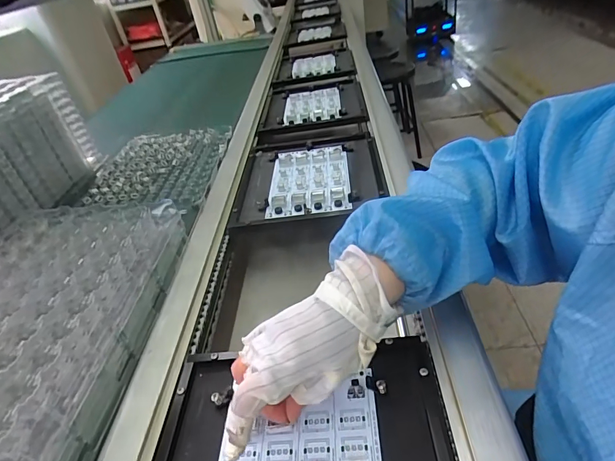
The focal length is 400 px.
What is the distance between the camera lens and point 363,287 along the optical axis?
0.304 m

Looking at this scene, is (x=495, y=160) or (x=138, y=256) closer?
(x=495, y=160)

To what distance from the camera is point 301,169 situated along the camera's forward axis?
0.678m

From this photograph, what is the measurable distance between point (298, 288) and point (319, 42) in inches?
49.96

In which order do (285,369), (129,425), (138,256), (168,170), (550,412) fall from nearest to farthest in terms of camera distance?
(285,369), (550,412), (129,425), (138,256), (168,170)

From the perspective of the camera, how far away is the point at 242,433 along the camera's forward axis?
0.922 feet

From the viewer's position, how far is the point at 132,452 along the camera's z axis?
0.331 meters

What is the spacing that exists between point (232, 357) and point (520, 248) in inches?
11.21

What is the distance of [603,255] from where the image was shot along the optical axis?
9.70 inches

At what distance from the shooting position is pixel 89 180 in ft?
2.353

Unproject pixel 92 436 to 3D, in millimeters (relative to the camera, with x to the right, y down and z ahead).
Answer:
(-184, 176, 344)

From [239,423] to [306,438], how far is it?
2.90 inches

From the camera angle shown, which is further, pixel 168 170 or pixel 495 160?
pixel 168 170

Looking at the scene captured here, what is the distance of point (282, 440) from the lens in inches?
12.80

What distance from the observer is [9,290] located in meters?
0.429

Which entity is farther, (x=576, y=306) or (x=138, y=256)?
(x=138, y=256)

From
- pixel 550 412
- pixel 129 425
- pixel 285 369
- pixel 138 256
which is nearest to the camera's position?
pixel 285 369

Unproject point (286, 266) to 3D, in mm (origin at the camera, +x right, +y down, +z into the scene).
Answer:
(-33, 59, 643)

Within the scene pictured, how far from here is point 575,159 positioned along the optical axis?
296 mm

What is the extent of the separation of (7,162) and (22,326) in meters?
0.323

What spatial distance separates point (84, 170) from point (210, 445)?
59.5 cm

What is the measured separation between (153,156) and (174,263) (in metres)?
0.321

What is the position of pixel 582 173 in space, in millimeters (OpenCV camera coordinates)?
(201, -41, 285)
